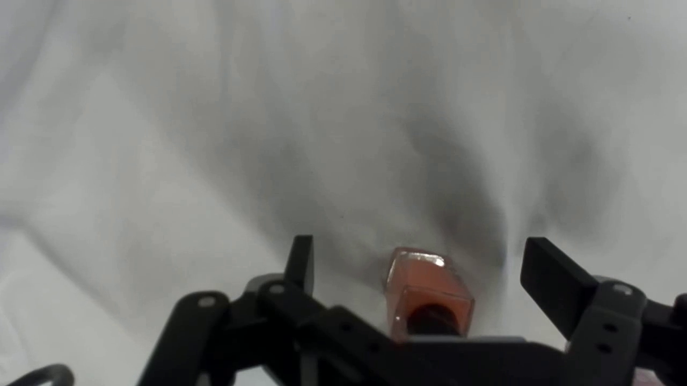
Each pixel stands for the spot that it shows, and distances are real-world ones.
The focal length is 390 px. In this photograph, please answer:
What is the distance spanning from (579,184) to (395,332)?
4.03 inches

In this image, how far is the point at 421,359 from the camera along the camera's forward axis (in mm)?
79

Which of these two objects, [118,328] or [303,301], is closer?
[303,301]

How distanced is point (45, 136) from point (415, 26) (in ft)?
0.551

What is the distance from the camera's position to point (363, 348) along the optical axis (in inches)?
3.32

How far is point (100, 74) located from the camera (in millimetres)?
168

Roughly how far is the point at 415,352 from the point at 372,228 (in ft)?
0.305

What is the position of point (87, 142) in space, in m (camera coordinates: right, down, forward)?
(-0.115, -0.023, 0.175)

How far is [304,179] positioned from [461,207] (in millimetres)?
71

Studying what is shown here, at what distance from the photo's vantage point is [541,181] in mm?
171

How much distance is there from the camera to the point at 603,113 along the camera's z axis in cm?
16.3

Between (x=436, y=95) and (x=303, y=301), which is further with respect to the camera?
(x=436, y=95)

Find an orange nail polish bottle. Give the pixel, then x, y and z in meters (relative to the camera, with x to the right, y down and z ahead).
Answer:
(430, 281), at (0.033, 0.034, 0.154)

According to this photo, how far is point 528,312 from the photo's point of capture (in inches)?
7.27

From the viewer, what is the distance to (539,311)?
0.184 metres

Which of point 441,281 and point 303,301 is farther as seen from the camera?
point 441,281

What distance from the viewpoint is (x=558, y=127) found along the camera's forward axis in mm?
165

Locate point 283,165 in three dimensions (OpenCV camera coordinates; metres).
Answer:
(-0.028, -0.013, 0.174)
